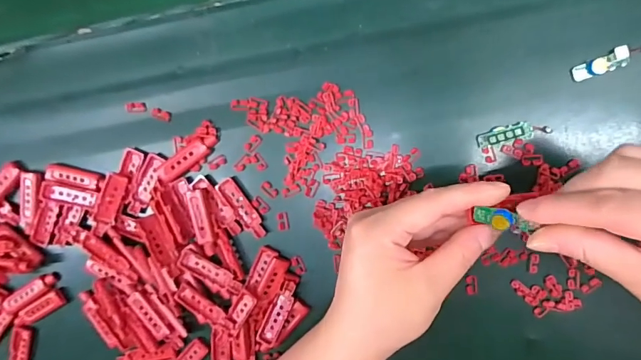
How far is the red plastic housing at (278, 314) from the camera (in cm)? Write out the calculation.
Opposite edges: (292, 279), (261, 350)
Physical size: about 6.2 cm
Size in the image = sqrt((292 - 261)^2 + (350 - 279)^2) = 77 px
Focal length: about 410 px
Distance from the camera = focal length * physical size / size in the image = 410 * 6.2 / 77 = 33.0 cm
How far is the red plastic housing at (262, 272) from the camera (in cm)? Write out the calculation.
Opposite edges: (272, 248), (250, 291)
Physical size: about 4.0 cm
Size in the image = sqrt((272 - 250)^2 + (291 - 248)^2) = 48 px
Distance from the camera = focal length * physical size / size in the image = 410 * 4.0 / 48 = 34.2 cm
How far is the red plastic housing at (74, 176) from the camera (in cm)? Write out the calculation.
Opposite edges: (45, 170), (100, 182)
Physical size: about 4.7 cm
Size in the image = sqrt((100 - 45)^2 + (182 - 170)^2) = 56 px
Distance from the camera = focal length * physical size / size in the image = 410 * 4.7 / 56 = 34.4 cm
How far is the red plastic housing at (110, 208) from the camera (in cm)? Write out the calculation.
Opposite edges: (120, 174), (98, 234)
Physical size: about 5.3 cm
Size in the image = sqrt((120 - 98)^2 + (234 - 174)^2) = 64 px
Distance from the camera = focal length * physical size / size in the image = 410 * 5.3 / 64 = 34.0 cm
